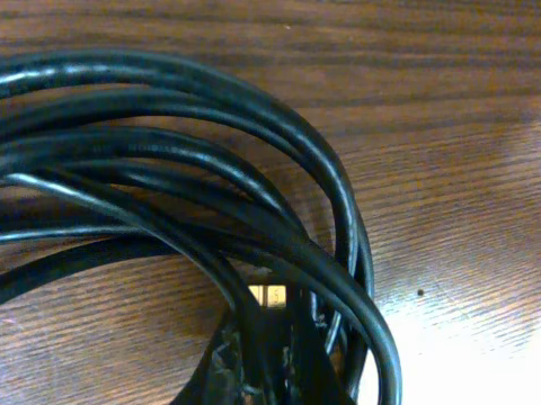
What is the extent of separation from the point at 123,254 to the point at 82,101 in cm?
3.6

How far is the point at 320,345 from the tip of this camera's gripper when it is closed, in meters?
0.023

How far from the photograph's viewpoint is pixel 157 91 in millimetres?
82

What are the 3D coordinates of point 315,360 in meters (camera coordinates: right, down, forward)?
(0.008, 0.030, 0.068)

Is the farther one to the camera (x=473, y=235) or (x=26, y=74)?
(x=473, y=235)

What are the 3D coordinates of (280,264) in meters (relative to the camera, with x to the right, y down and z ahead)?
(0.002, 0.015, 0.091)

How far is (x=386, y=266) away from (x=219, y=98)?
78 mm

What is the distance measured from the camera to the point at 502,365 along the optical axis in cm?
14.4

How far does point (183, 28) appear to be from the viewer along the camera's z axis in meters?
0.095

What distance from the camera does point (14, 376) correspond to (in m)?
0.088

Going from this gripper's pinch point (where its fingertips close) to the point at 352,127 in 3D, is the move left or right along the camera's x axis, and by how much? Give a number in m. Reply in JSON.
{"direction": "right", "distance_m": 0.025}

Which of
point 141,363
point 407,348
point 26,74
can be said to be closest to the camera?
point 26,74

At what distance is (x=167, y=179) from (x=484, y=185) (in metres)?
0.113

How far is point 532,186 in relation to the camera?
0.141 meters

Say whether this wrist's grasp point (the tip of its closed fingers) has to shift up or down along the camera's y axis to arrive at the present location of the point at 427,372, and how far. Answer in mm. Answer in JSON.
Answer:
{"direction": "down", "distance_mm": 28}

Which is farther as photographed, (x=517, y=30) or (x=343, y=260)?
(x=517, y=30)

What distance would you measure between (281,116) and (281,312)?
48 millimetres

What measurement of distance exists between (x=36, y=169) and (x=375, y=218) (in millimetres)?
94

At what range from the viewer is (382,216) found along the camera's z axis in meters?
0.119

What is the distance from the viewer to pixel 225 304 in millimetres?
103

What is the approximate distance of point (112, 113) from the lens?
0.262 feet

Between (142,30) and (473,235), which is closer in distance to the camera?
(142,30)

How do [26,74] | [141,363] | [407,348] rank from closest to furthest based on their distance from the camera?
[26,74], [141,363], [407,348]

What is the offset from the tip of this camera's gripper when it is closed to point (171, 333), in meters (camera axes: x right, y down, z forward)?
(-0.027, 0.002, 0.004)

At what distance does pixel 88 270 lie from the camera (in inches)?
3.61

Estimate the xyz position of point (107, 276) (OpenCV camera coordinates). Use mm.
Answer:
(-41, 19, 93)
